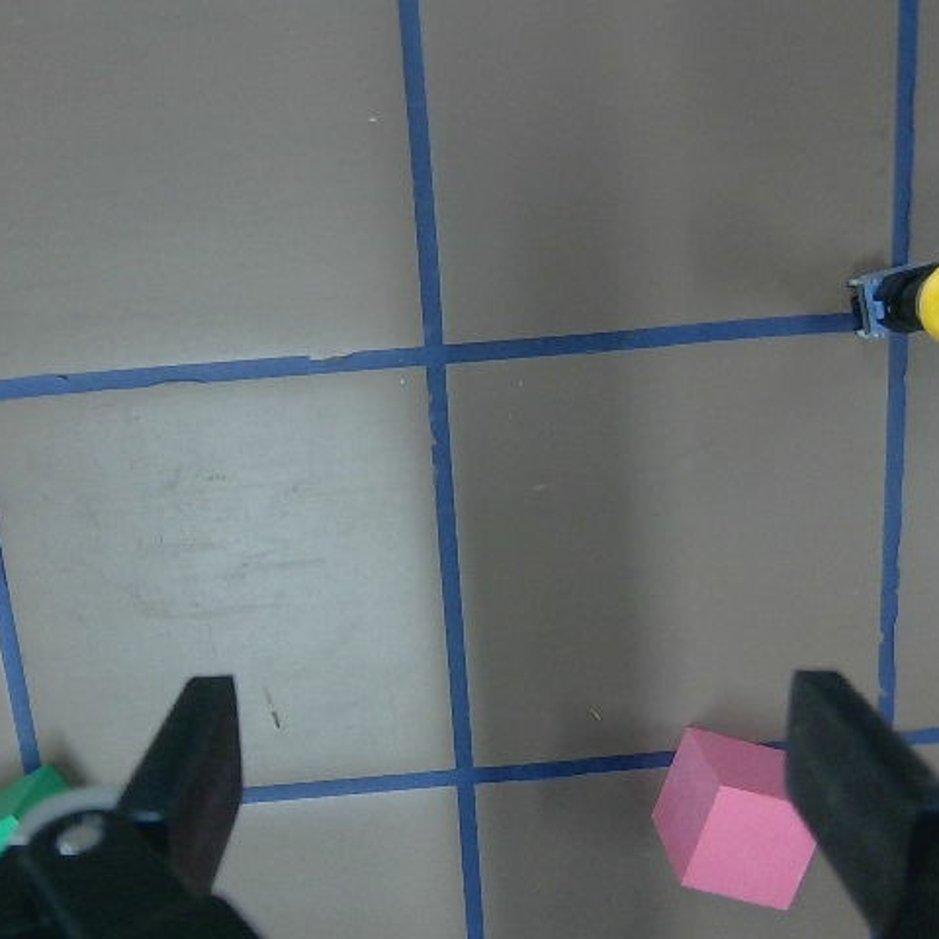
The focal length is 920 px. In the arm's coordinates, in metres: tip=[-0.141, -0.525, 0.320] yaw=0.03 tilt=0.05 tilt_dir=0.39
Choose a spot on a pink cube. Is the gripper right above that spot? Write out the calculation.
Pink cube: pixel (736, 840)
Where the gripper would land: (454, 424)
Gap right in the image ≈ 0.138 m
Gap up in the image ≈ -0.208 m
Image right, in the arm's axes = (cos(yaw), sin(yaw)) = (cos(0.03), sin(0.03)) = (1.000, 0.030)
Image up, in the arm's axes = (-sin(yaw), cos(yaw)) = (-0.030, 1.000)
Move = gap right × image right + gap up × image up = 0.138 × (1.000, 0.030) + (-0.208) × (-0.030, 1.000) = (0.144, -0.204) m
New position = tip + move = (-0.141, -0.525) + (0.144, -0.204) = (0.003, -0.729) m
Length of the move = √(0.144² + (-0.204)²) = 0.250 m
Lined up (within 0.02 m)? 0.250 ≥ 0.02, so no
